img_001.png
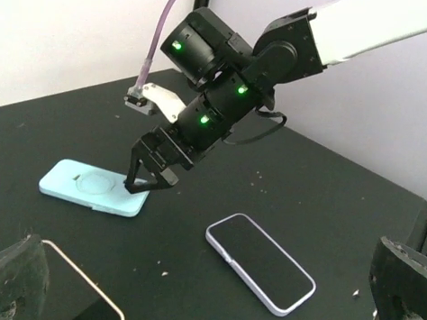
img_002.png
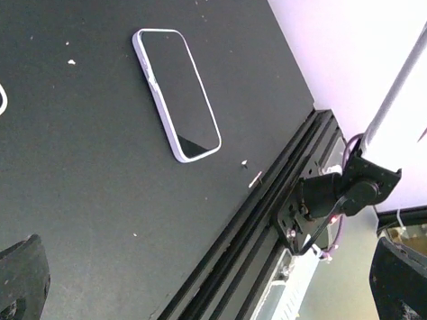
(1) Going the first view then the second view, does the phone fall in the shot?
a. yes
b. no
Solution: b.
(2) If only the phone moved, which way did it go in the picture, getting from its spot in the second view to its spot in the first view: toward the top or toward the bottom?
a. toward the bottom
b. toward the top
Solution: a.
